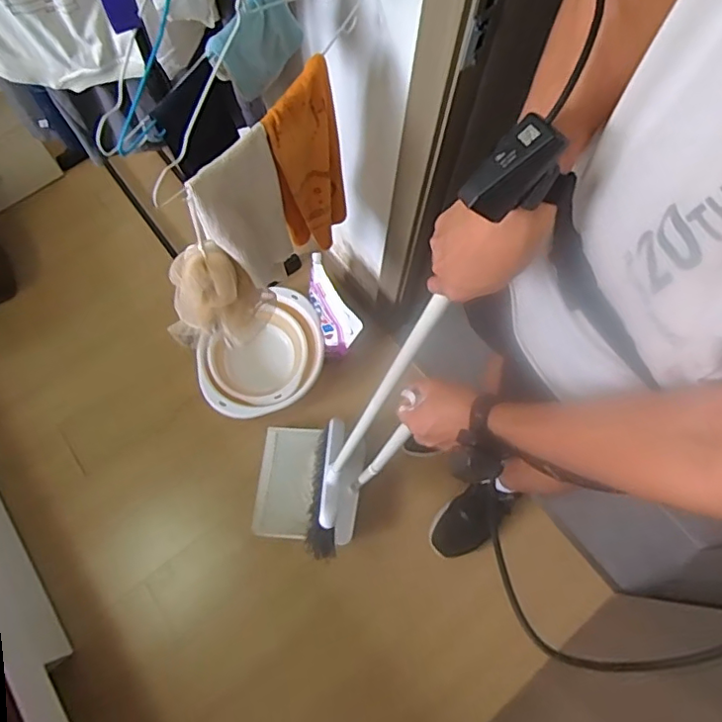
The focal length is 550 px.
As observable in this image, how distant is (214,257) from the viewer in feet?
2.448

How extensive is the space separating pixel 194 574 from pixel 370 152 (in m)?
0.982

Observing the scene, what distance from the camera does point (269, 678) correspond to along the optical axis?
1233mm

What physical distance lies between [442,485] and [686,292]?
108.6 centimetres

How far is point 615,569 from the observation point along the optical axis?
1309mm

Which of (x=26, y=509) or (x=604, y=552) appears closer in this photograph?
(x=26, y=509)

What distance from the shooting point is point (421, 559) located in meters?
1.327

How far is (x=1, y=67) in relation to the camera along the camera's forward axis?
734 mm

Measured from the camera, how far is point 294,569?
51.48 inches

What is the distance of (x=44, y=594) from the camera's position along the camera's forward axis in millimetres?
1171

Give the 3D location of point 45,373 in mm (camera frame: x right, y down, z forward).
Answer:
(-780, 26, 1322)

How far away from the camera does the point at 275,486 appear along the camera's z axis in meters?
1.277

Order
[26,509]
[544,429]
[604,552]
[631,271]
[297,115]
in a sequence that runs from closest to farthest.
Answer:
[631,271]
[544,429]
[297,115]
[26,509]
[604,552]

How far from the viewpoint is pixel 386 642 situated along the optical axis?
4.159ft

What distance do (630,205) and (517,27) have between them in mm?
390

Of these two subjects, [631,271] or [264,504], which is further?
[264,504]

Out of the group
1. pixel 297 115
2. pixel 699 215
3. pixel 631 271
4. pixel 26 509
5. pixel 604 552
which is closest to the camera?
pixel 699 215

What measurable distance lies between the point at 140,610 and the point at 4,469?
16.83 inches

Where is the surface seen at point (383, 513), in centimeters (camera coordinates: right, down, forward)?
(4.6, 34.8, 135.6)

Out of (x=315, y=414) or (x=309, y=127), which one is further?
(x=315, y=414)

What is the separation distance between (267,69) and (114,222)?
0.967 meters

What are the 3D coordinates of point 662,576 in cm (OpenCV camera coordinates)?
(62.0, 43.5, 126.1)

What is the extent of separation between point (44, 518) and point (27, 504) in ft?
0.156
